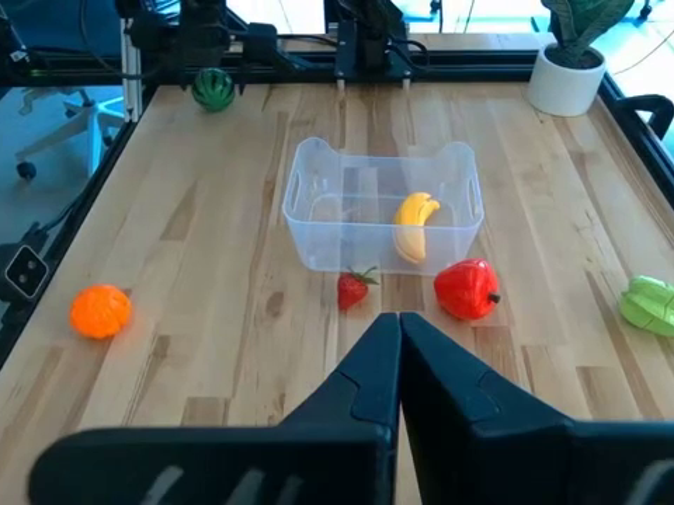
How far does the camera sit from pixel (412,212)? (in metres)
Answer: 0.489
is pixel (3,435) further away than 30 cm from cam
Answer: yes
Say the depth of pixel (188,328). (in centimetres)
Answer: 45.7
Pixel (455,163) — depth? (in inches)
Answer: 21.9
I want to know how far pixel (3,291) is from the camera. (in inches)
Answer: 17.6
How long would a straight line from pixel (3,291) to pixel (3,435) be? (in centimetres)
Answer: 13.4
